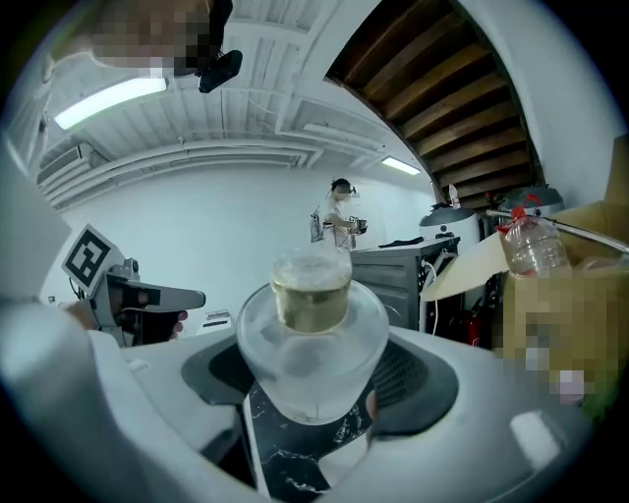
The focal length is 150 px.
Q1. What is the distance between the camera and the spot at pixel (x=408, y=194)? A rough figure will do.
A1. 357cm

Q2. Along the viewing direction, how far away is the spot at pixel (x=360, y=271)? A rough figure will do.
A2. 79cm

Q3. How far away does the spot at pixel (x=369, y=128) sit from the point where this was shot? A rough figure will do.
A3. 183cm

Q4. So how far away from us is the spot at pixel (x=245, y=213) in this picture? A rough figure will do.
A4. 188cm

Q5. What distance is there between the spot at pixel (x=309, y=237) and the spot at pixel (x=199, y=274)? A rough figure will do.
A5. 161cm

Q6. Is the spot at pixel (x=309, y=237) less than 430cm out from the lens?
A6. yes

